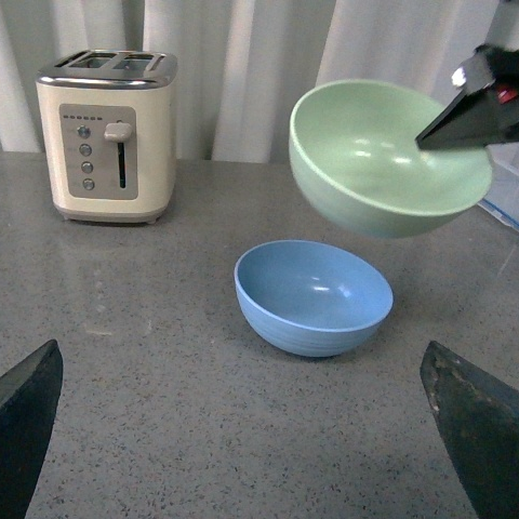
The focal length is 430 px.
Does the green bowl located at (381, 162) appear on the left or right relative to the tool tip?
Right.

Does the blue bowl located at (316, 297) appear on the left or right relative to the tool tip?
Right.

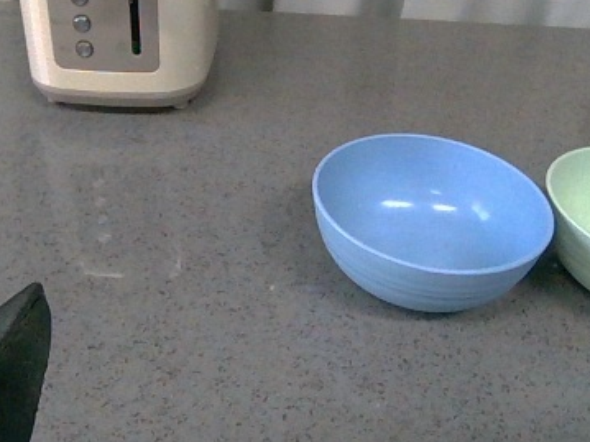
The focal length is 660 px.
Does the blue bowl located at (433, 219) appear on the left or right relative to the tool tip?
Right.

